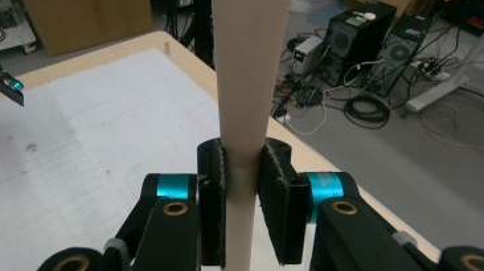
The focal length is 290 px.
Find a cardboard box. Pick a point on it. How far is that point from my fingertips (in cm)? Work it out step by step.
Where the fingertips would meet: pixel (233, 173), depth ≈ 11.2 cm
Cardboard box: pixel (80, 20), depth ≈ 182.1 cm
Forward = object depth − fingertip depth = 182.1 − 11.2 = 170.9 cm
Right of the fingertips ≈ -84.4 cm
Down from the fingertips ≈ -85.5 cm
Straight-line distance = √(forward² + right² + down²) = √(170.9² + (-84.4)² + (-85.5)²) = 208.9 cm
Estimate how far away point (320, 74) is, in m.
1.661
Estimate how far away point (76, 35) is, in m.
1.868
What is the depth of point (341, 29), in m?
1.433
